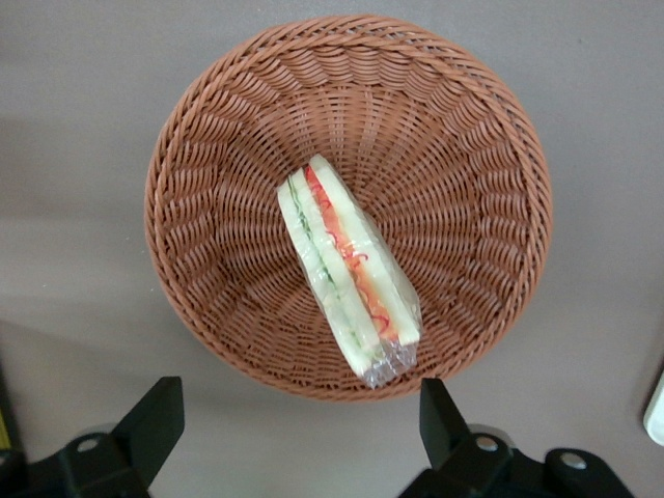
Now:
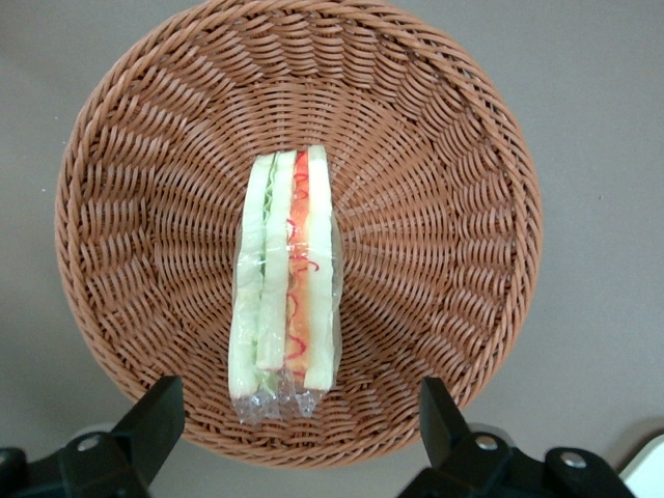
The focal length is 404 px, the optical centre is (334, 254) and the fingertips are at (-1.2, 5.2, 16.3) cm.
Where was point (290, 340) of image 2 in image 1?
[375, 320]
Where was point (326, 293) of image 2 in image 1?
[382, 273]
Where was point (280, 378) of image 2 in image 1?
[381, 347]
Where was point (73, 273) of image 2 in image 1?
[209, 338]
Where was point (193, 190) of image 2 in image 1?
[247, 235]
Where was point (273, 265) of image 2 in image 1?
[335, 271]
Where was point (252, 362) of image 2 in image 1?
[358, 348]
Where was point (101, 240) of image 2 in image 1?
[210, 306]
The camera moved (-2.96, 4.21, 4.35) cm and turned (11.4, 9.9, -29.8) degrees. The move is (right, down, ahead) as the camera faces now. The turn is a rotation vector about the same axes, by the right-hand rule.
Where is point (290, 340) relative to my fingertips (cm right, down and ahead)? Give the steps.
Same point in image 1: (375, 320)
Lens distortion: small
Corrected for the turn = (375, 320) rotated by (-11.4, -9.9, 29.8) degrees = (246, 398)
Shift in y = 398 - 340 = 58 px
Pixels from centre = 398 - 254 = 144 px
Depth = (focal length * move down - pixels from centre * move ahead) / shift = (404 * 4.21 - 144 * 4.35) / 58 = (1700.84 - 626.4) / 58 = 1074.44 / 58 = 18.5 cm
Right of the camera = (x - centre x) * depth / focal length = (290 - 334) * 18.5 / 404 = -2.0 cm
Down from the camera = (y - centre y) * depth / focal length = (340 - 254) * 18.5 / 404 = 3.9 cm
Offset = (right, down, depth) - fingertips = (-2.0, 3.9, 18.5) - (-1.2, 5.2, 16.3) = (-0.8, -1.3, 2.2) cm
Would the fingertips close on that exact spot? no
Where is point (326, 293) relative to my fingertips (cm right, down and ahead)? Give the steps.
Same point in image 1: (382, 273)
Lens distortion: small
Corrected for the turn = (382, 273) rotated by (-11.4, -9.9, 29.8) degrees = (278, 356)
Shift in y = 356 - 293 = 63 px
Pixels from centre = 356 - 254 = 102 px
Depth = (focal length * move down - pixels from centre * move ahead) / shift = (404 * 4.21 - 102 * 4.35) / 63 = (1700.84 - 443.7) / 63 = 1257.14 / 63 = 20.0 cm
Right of the camera = (x - centre x) * depth / focal length = (326 - 334) * 20.0 / 404 = -0.4 cm
Down from the camera = (y - centre y) * depth / focal length = (293 - 254) * 20.0 / 404 = 1.9 cm
Offset = (right, down, depth) - fingertips = (-0.4, 1.9, 20.0) - (-1.2, 5.2, 16.3) = (0.8, -3.3, 3.7) cm
Would the fingertips close on that exact spot? no
